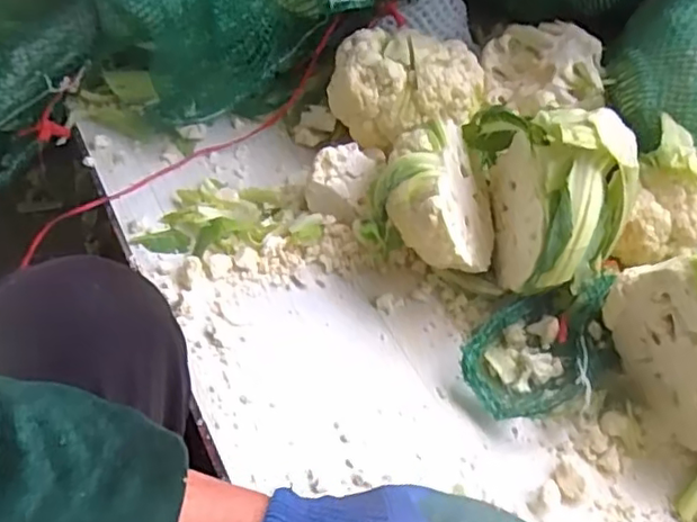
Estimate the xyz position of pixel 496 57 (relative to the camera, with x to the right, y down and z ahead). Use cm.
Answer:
(16.8, -23.1, 76.5)

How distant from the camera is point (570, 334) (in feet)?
1.876

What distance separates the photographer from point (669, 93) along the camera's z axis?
63.3 cm

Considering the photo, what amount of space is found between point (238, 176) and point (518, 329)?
0.336 metres

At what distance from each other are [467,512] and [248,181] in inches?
17.55

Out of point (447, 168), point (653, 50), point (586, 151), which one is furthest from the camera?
point (653, 50)

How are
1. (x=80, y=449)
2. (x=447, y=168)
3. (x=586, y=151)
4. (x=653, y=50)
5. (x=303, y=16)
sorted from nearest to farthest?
(x=80, y=449) → (x=586, y=151) → (x=447, y=168) → (x=653, y=50) → (x=303, y=16)

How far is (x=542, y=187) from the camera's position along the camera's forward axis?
54.7 centimetres

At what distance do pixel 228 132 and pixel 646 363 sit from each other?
50.5cm

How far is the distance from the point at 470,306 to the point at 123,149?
1.347 ft

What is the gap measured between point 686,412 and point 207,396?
0.371 meters

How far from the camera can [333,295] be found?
622 mm

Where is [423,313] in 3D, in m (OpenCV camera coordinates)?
(0.068, 0.047, 0.604)

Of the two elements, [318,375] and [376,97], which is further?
[376,97]

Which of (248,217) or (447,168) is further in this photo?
(248,217)

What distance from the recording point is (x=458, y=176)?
0.616 m

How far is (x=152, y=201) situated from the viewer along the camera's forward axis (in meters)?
0.693

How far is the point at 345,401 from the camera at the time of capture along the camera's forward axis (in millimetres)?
544

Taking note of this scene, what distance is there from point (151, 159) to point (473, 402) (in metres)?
0.428

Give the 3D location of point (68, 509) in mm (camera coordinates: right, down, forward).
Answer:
(-129, 114, 321)

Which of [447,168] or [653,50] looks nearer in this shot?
[447,168]

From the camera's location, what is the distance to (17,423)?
1.146 ft

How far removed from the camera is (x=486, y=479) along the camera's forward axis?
0.502m
